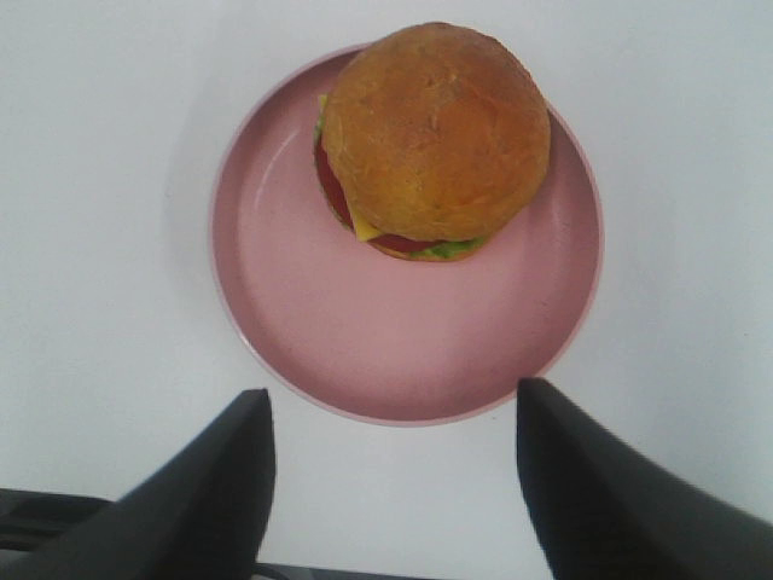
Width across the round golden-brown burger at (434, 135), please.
Approximately 11.4 cm.

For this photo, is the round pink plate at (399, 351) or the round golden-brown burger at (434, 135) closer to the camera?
The round golden-brown burger.

